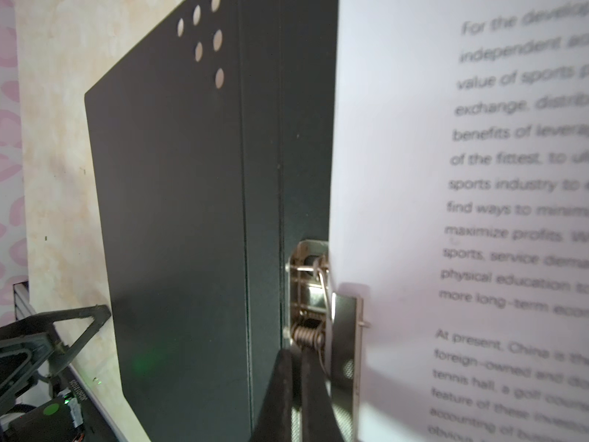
### Say the depth of pixel (396, 156). (in centimetres)
Around 7.9 centimeters.

### Say the depth of pixel (400, 350). (in centimetres)
Around 8.5 centimeters.

### Say the depth of pixel (79, 141). (in centimetres)
Around 28.5 centimeters.

### Say the depth of pixel (43, 58). (in centimetres)
Around 31.6 centimeters.

### Say the depth of pixel (329, 410). (in centimetres)
Around 6.5 centimeters.

### Say the depth of pixel (436, 221). (in centimetres)
Around 7.6 centimeters.

### Would you say pixel (513, 182) sits under 4 centimeters away from the camera? (yes/no)
No.

### What's the length of the vector from pixel (513, 182) to pixel (79, 141) in centimetres?
Around 38.4 centimeters.

